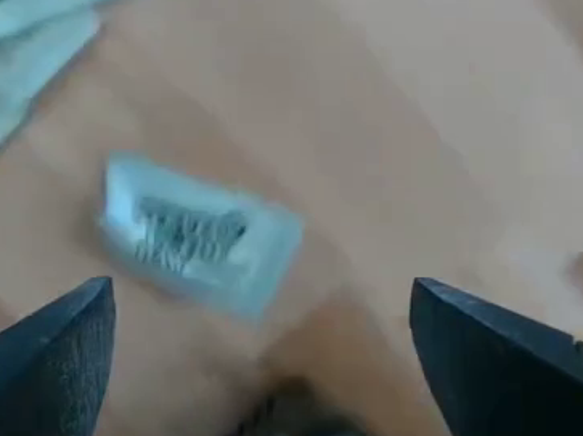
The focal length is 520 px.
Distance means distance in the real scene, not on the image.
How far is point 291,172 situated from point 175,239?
0.040 m

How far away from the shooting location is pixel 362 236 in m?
0.163

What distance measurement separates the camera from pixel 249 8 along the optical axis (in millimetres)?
144

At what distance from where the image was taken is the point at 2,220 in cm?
14.6

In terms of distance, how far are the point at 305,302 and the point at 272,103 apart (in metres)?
0.062

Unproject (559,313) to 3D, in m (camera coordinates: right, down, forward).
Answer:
(0.084, 0.030, 0.178)

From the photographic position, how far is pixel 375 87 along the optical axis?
0.154 meters

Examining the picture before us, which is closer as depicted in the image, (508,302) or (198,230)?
(198,230)

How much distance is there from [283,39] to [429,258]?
8.0 cm

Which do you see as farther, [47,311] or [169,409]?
[169,409]

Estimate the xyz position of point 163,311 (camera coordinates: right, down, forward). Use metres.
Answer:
(-0.040, 0.029, 0.160)

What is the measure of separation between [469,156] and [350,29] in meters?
0.052

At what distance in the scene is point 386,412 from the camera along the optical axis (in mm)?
178

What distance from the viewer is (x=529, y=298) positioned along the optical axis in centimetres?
17.6

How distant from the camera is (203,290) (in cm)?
16.0

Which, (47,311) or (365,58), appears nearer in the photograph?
(47,311)

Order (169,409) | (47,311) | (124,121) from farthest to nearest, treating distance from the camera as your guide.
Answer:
(169,409), (124,121), (47,311)

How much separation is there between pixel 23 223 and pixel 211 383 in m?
0.078

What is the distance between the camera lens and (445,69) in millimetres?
155

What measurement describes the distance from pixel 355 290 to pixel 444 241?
0.031 m

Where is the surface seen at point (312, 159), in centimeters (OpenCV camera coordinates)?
(0.6, -1.7, 15.6)

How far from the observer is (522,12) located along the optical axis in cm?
15.5

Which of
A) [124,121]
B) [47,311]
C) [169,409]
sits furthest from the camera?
[169,409]
